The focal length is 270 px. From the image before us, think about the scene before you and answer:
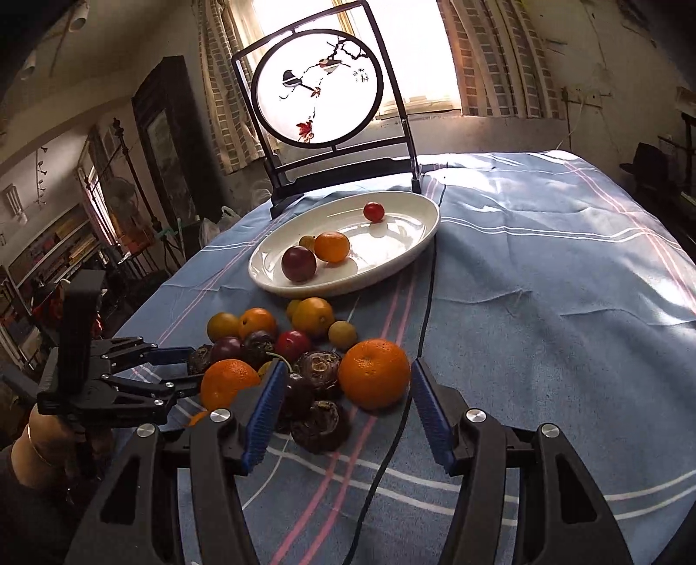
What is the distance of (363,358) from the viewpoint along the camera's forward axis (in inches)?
6.24

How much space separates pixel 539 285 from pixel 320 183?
53.2cm

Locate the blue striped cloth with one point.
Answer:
[544, 304]

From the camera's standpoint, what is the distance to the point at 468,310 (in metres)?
0.208

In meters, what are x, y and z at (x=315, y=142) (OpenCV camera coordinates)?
(-0.079, -0.351, 0.536)

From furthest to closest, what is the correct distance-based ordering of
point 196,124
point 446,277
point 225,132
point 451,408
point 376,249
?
point 196,124, point 225,132, point 376,249, point 446,277, point 451,408

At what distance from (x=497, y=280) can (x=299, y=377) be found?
7.06 inches

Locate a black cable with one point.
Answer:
(431,283)

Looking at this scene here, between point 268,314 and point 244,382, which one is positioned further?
point 268,314

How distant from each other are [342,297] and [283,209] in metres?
0.458

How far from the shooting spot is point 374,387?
0.488ft

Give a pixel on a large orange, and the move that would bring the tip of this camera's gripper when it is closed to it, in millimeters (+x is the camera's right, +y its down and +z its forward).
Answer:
[374, 374], offset (13, 9, 21)

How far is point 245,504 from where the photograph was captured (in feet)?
0.389

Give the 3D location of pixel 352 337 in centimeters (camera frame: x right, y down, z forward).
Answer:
(0.2, 3.3, 21.1)

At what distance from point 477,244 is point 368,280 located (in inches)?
5.18

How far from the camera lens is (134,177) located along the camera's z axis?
153.5 centimetres

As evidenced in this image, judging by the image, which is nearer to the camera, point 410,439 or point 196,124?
point 410,439

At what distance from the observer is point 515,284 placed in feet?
0.627

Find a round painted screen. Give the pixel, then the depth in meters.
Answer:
(318,87), 0.450 meters

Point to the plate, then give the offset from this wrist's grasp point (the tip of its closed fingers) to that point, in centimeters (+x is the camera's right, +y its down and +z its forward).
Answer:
(348, 283), offset (-0.2, -4.8, 10.8)

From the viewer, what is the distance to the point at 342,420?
0.152m

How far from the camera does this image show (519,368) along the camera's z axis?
0.149 metres
